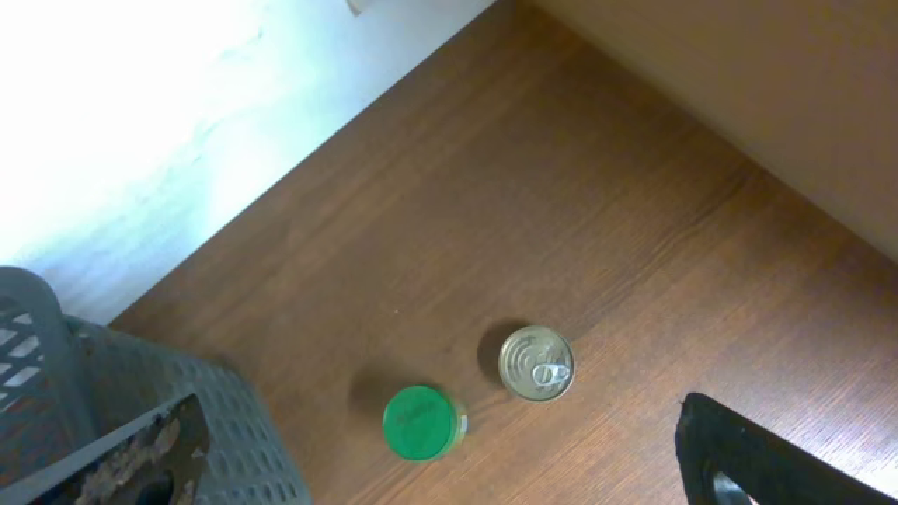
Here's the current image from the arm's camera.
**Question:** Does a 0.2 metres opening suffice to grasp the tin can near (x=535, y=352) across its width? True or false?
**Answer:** true

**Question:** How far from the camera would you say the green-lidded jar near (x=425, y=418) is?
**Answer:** Depth: 41.3 centimetres.

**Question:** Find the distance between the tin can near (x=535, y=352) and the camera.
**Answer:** Somewhere near 46.1 centimetres.

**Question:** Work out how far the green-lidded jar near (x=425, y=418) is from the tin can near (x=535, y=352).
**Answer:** Roughly 12.8 centimetres.

